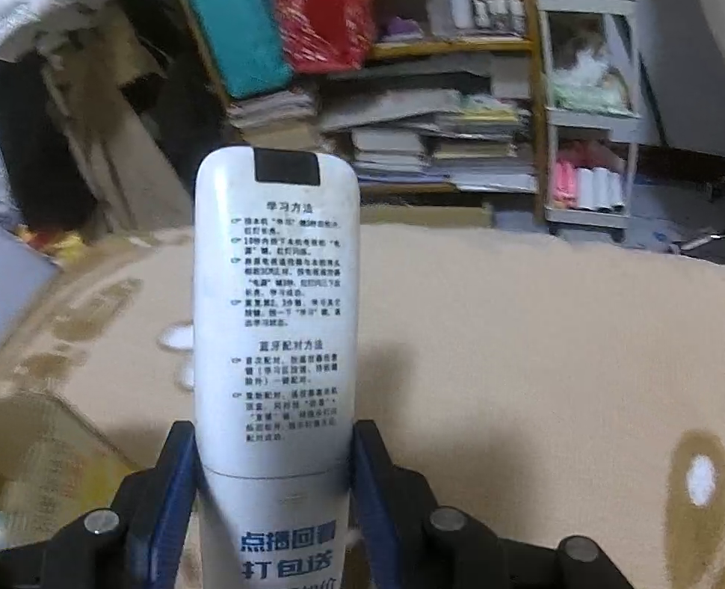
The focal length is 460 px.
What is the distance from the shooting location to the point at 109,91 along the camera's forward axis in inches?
33.83

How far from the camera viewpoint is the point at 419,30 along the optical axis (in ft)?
2.894

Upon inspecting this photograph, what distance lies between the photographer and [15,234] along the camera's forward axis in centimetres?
91.8

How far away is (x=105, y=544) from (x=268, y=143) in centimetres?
104.3

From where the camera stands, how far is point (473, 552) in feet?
0.228

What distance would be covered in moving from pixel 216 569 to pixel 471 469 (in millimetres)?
179

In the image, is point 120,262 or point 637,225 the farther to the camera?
point 637,225

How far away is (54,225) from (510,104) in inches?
43.50

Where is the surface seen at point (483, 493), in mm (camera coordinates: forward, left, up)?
(229, -69, -106)

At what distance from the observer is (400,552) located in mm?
71

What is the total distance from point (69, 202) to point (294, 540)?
3.620 feet

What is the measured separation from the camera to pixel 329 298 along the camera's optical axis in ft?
0.332

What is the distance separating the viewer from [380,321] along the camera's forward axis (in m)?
0.332

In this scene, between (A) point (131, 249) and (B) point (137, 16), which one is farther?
(B) point (137, 16)

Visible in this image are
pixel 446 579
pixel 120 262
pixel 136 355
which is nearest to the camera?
pixel 446 579

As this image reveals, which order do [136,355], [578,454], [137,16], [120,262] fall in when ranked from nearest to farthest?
1. [578,454]
2. [136,355]
3. [120,262]
4. [137,16]

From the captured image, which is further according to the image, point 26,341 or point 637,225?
point 637,225

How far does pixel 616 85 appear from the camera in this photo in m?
0.785

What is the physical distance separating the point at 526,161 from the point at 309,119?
497 millimetres

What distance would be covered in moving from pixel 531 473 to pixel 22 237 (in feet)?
3.923

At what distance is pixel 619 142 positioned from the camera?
3.261ft

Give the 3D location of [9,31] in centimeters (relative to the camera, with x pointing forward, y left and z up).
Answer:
(49.8, 54.9, 45.3)

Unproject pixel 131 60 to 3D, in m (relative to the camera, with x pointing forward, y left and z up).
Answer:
(0.868, 0.503, 0.552)
